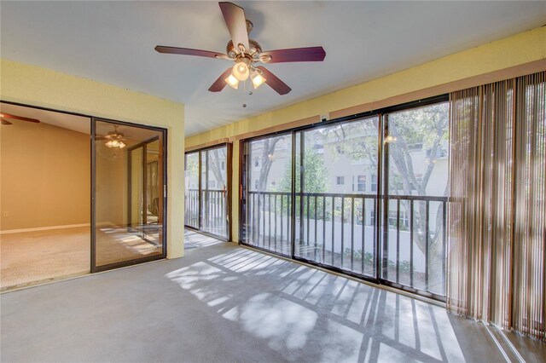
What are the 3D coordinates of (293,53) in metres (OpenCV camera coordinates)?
(0.16, -0.99, 1.86)

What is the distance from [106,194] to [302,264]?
3207 millimetres

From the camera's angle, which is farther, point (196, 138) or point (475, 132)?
point (196, 138)

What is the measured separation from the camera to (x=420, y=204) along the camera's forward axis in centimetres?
275

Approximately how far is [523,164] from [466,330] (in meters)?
1.49

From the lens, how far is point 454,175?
7.80 feet

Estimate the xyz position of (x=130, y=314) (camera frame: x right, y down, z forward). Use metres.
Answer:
(-1.33, 1.24, 2.23)

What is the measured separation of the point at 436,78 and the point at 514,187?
1.27m

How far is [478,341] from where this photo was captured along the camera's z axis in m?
1.91

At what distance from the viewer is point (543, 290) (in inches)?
76.1

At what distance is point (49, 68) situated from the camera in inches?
111

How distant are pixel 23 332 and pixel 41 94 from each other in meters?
2.51

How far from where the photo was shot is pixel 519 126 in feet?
6.77

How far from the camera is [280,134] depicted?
167 inches

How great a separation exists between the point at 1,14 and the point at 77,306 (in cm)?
263

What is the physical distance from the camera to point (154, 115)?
12.2 ft

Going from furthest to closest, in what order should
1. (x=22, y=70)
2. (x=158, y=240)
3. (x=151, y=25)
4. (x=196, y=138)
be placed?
(x=196, y=138)
(x=158, y=240)
(x=22, y=70)
(x=151, y=25)

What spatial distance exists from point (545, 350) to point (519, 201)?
1.12 meters

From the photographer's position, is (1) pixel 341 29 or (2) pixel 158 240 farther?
(2) pixel 158 240

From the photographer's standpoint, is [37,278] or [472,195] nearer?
[472,195]

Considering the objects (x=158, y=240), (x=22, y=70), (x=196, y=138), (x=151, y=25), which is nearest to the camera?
(x=151, y=25)

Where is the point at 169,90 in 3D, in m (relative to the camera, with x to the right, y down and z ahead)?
(-1.49, -1.30, 3.45)

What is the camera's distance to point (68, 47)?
2371 mm
